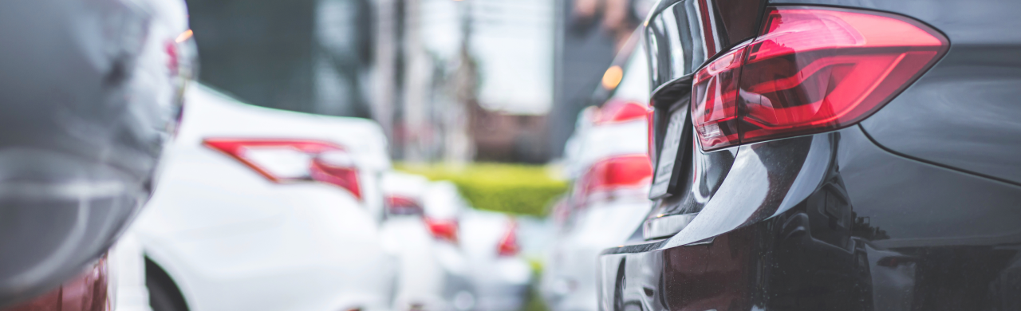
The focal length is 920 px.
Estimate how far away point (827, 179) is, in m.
2.09
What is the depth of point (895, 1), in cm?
209.4
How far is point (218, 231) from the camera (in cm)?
271.4
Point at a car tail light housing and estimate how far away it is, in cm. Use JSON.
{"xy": [294, 161], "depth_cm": 279.3}
